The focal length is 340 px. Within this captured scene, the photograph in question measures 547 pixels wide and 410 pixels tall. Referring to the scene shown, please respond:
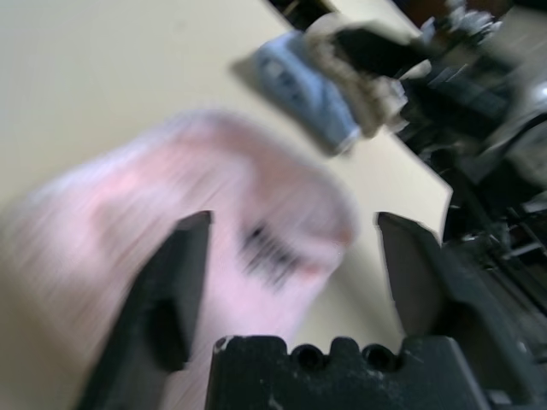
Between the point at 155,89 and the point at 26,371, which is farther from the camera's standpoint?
the point at 155,89

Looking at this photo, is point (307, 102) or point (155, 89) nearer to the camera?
point (155, 89)

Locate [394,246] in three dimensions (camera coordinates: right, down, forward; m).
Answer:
(0.043, 0.013, 0.115)

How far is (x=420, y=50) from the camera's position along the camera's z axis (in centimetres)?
26.7

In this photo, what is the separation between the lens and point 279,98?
420 millimetres

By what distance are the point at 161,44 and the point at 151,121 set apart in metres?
0.122

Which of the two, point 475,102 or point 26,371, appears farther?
point 475,102

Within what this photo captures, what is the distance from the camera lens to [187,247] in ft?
0.326

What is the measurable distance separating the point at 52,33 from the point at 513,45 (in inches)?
13.76

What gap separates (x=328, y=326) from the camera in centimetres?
25.2

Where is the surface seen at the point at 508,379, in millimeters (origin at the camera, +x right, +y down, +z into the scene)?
(47, 34, 65)

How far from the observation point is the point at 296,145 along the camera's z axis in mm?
379

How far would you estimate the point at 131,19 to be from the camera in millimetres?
339

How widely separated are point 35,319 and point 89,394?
119 mm

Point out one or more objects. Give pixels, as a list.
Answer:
- towel (171,213)

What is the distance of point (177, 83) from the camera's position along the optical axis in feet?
1.053

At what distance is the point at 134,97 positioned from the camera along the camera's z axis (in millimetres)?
276

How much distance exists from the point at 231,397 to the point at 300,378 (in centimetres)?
1.2
